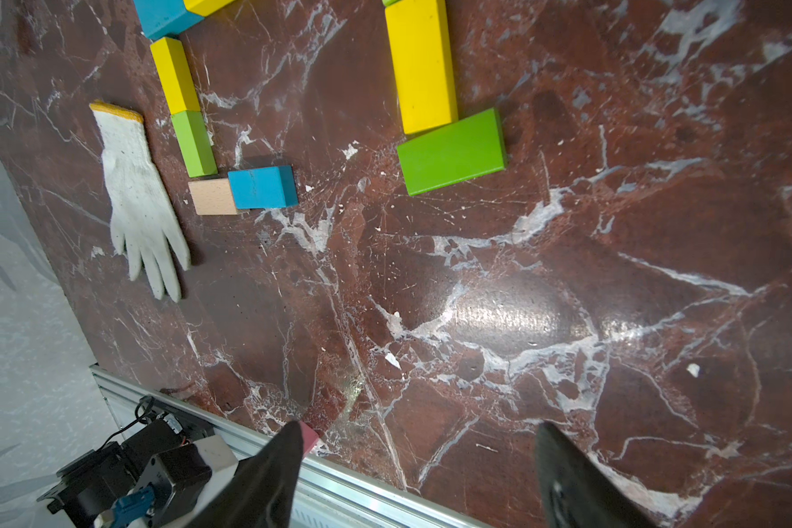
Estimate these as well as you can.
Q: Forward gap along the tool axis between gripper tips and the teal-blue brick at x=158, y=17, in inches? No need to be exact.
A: Close to 9 in.
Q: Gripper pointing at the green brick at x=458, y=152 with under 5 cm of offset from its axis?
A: no
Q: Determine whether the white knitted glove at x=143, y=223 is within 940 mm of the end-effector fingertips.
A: yes
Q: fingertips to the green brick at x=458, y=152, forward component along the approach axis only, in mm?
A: Something like 114 mm.
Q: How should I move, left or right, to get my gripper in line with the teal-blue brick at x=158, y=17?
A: Should be left.
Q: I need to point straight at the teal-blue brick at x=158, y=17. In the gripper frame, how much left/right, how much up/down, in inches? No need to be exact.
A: It's 8 in left and 6 in up in the gripper's frame.
